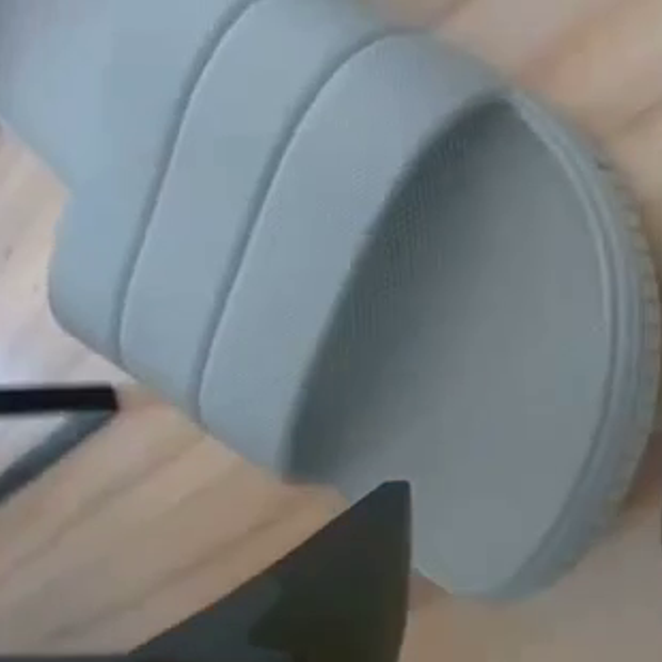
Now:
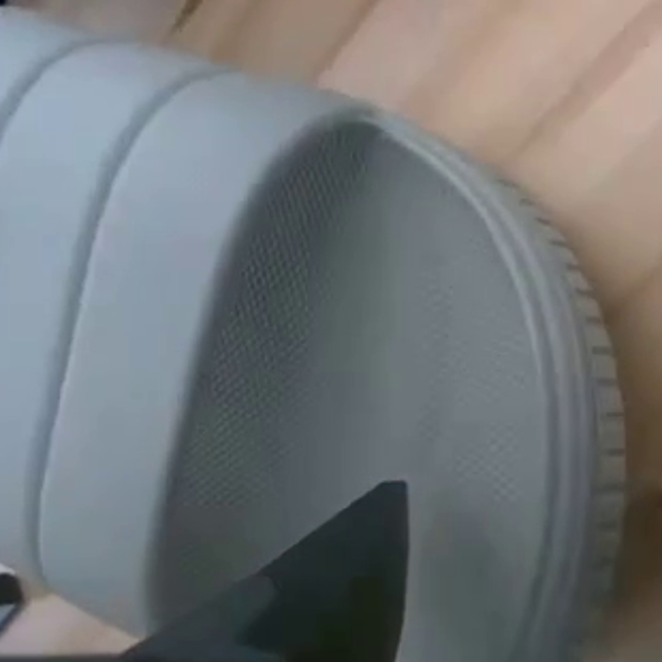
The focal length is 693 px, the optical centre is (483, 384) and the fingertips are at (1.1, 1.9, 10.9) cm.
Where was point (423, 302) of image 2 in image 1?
[525, 261]
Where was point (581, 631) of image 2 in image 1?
[597, 527]
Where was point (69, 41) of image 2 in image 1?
out of view
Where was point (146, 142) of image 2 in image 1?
[329, 93]
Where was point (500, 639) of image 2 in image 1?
[532, 534]
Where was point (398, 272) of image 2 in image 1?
[509, 232]
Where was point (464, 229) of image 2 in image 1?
[568, 215]
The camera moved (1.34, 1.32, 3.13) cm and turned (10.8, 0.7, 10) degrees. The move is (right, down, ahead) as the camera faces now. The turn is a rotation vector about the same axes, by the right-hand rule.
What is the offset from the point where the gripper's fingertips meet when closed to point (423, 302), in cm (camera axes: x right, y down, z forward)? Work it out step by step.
In image 1: (525, 261)
Lens distortion: small
Corrected for the turn = (525, 261) rotated by (-10.8, -0.7, -10) degrees = (506, 388)
Parallax in y = 388 - 302 = 86 px
Pixels from centre = 388 - 384 = 4 px
Depth = (focal length · move down - pixels from centre · move ahead) / parallax = (693 · 1.32 - 4 · 3.13) / 86 = (914.76 - 12.52) / 86 = 902.24 / 86 = 10.5 cm
Right of the camera = (x - centre x) · depth / focal length = (423 - 483) · 10.5 / 693 = -0.9 cm
Down from the camera = (y - centre y) · depth / focal length = (302 - 384) · 10.5 / 693 = -1.2 cm
From the fingertips = (right, down, depth) - fingertips = (-0.9, -1.2, 10.5) - (1.1, 1.9, 10.9) = (-2.0, -3.1, -0.4) cm
Between the fingers? no
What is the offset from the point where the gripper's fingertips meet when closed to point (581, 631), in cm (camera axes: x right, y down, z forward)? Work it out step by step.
In image 1: (597, 527)
Lens distortion: small
Corrected for the turn = (597, 527) rotated by (-10.8, -0.7, -10) degrees = (631, 646)
Parallax in x = 631 - 581 = 50 px
Pixels from centre = 631 - 483 = 148 px
Depth = (focal length · move right - pixels from centre · move ahead) / parallax = (693 · 1.34 - 148 · 3.13) / 50 = (928.62 - 463.24) / 50 = 465.38 / 50 = 9.3 cm
Right of the camera = (x - centre x) · depth / focal length = (581 - 483) · 9.3 / 693 = 1.3 cm
Down from the camera = (y - centre y) · depth / focal length = (631 - 384) · 9.3 / 693 = 3.3 cm
From the fingertips = (right, down, depth) - fingertips = (1.3, 3.3, 9.3) - (1.1, 1.9, 10.9) = (0.2, 1.4, -1.6) cm
Between the fingers? yes
